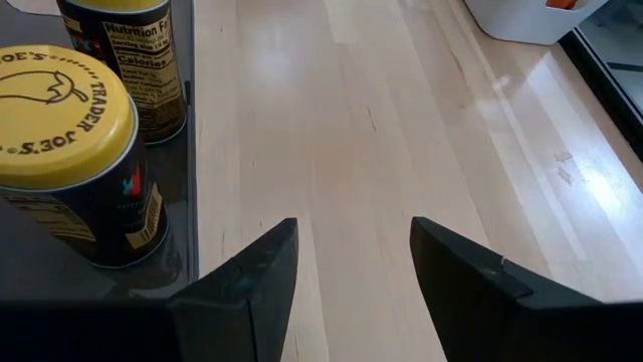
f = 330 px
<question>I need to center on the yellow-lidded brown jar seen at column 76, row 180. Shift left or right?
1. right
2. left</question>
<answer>2.</answer>
